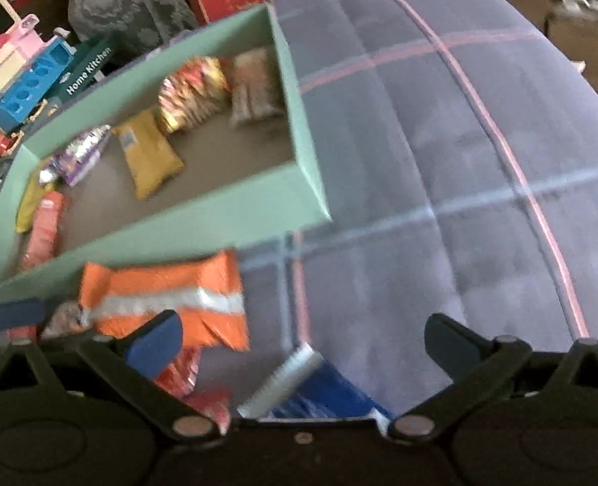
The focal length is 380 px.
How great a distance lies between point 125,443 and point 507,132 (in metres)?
0.27

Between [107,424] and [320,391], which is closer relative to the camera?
[107,424]

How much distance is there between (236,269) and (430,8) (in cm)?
33.3

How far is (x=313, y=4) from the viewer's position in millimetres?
403

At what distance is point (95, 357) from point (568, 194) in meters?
0.25

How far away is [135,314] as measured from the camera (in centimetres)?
21.2

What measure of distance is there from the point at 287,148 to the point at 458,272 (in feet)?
0.50

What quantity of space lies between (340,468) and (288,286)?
0.18m

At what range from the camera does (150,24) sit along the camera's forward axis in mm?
873

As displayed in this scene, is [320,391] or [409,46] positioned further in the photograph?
[409,46]

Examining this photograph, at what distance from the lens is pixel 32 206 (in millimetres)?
362

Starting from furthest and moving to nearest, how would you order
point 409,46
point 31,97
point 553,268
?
1. point 31,97
2. point 409,46
3. point 553,268

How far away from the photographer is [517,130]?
22.5 cm

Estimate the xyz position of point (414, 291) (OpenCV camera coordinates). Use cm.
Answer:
(6.3, 2.7, 19.8)

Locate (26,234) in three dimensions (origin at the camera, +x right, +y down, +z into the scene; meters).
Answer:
(-0.337, -0.007, 0.377)

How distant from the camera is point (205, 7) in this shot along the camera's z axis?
1.753 ft

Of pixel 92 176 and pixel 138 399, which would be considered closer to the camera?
pixel 138 399

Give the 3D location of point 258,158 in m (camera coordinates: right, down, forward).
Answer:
(-0.031, -0.066, 0.286)

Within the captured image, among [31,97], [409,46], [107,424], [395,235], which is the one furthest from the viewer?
[31,97]

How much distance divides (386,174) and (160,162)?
20.0 cm

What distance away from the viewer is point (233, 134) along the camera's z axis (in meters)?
0.31

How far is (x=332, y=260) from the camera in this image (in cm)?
22.6

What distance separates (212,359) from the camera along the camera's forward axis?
0.730 ft
